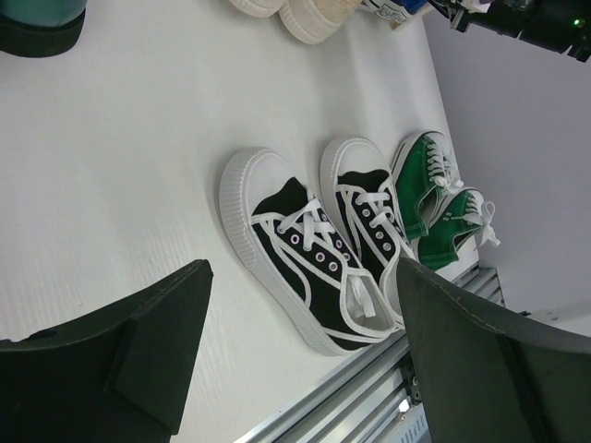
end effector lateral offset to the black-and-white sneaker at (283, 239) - left by 1.7 cm
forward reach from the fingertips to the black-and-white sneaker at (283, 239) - 12.5 cm
